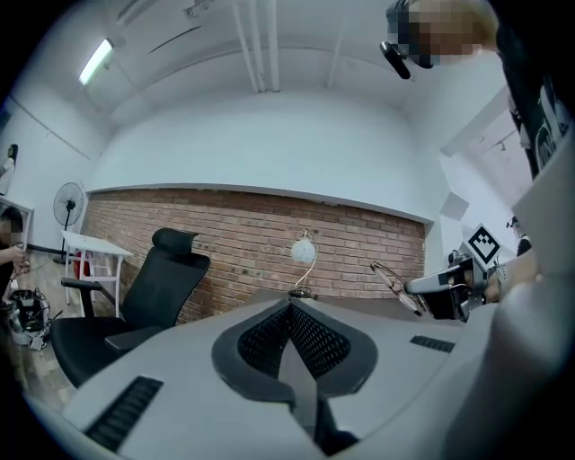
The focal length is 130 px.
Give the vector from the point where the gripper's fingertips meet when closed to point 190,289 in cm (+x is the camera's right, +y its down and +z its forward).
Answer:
(-55.0, 27.6, 51.2)

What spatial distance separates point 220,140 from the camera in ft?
3.342

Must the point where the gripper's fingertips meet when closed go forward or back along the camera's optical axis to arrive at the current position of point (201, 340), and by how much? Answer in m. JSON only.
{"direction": "back", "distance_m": 0.057}

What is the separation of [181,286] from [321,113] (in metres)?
1.819

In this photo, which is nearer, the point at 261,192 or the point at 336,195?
the point at 336,195

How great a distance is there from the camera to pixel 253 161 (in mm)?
958

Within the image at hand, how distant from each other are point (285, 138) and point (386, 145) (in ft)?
3.200

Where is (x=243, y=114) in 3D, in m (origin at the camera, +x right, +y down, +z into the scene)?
(-0.444, -1.185, 1.092)

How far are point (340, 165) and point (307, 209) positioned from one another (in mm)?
434

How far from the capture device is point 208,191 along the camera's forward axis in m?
1.059

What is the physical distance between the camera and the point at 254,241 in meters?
0.968

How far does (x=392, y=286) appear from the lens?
0.219 metres

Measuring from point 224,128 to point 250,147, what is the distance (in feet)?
1.466

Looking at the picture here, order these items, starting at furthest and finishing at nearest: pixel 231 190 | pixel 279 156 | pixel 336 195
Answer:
pixel 231 190 > pixel 279 156 > pixel 336 195

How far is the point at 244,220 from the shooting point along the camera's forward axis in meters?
1.002

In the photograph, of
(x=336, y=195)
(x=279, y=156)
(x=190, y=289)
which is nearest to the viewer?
(x=190, y=289)

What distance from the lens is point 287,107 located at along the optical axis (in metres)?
1.107

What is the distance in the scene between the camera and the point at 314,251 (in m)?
0.737

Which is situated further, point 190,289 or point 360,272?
point 360,272

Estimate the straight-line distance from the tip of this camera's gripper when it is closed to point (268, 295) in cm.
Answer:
73.2

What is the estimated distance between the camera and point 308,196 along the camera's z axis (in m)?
0.937

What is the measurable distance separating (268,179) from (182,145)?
3.482ft

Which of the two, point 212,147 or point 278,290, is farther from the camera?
point 212,147

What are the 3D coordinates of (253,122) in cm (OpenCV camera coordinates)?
(-31.8, -102.2, 105.8)

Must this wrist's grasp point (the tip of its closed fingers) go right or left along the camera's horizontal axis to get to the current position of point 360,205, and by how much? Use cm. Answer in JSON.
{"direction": "right", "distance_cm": 53.6}

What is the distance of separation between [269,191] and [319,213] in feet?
1.341

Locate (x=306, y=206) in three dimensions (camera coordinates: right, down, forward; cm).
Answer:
(14.8, -18.8, 102.0)
